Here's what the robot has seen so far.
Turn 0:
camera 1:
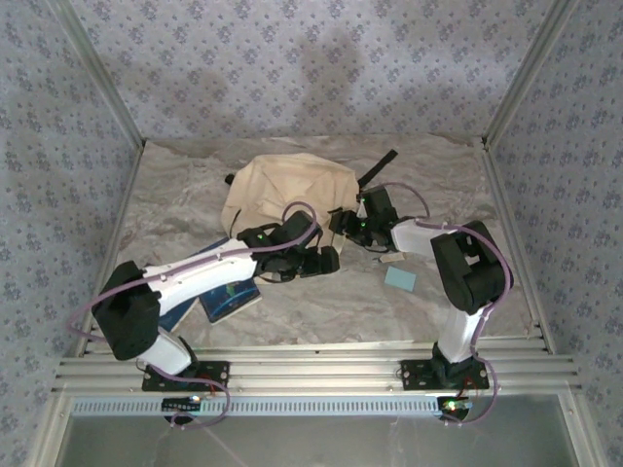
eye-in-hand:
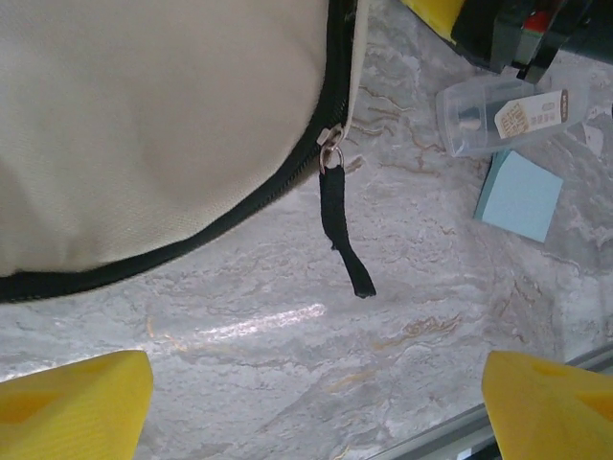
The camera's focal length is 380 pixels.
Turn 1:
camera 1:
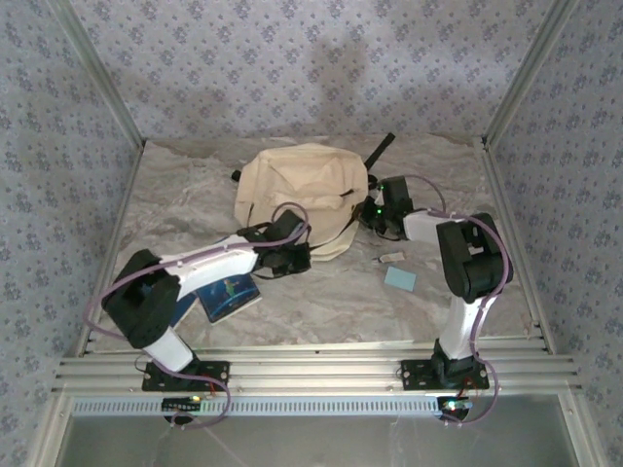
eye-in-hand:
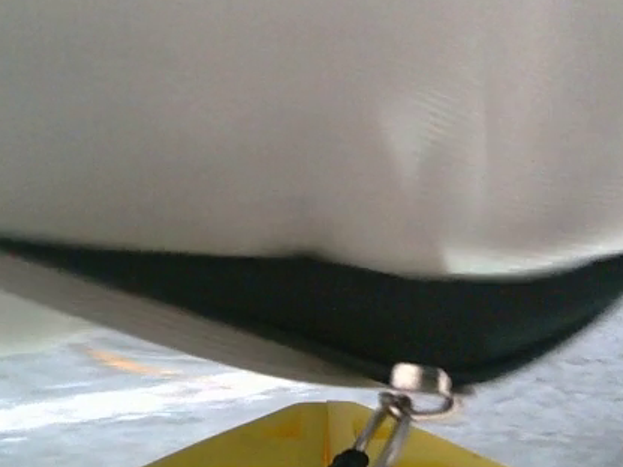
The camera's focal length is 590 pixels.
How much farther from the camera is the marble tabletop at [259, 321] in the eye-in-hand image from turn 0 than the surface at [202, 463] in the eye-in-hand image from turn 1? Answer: 13.0 centimetres.
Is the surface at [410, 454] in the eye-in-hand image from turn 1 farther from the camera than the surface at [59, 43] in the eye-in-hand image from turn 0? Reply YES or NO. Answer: NO.
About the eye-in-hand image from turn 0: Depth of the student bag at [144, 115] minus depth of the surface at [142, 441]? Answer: About -3.3 centimetres.
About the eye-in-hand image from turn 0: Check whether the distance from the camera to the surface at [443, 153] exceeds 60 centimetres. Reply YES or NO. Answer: NO.
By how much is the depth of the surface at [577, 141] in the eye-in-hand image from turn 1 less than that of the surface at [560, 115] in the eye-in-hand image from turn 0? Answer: 11.2 centimetres.
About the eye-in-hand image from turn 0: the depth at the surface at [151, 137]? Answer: About 15.3 centimetres.
